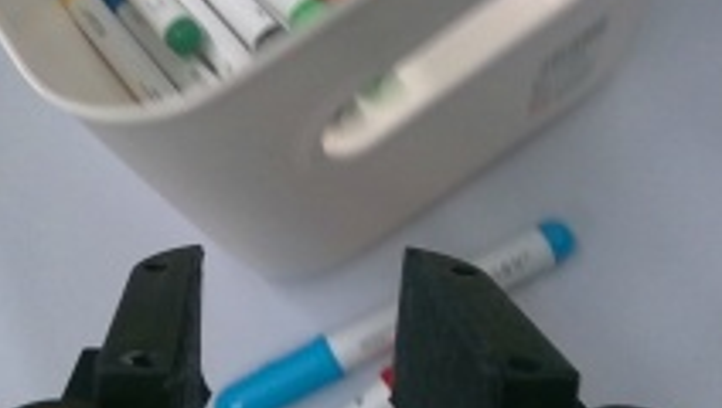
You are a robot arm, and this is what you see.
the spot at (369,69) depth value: 170 millimeters
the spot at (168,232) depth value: 298 millimeters
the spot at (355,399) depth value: 252 millimeters
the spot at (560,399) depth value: 74 millimeters
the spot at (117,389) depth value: 69 millimeters
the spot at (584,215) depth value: 276 millimeters
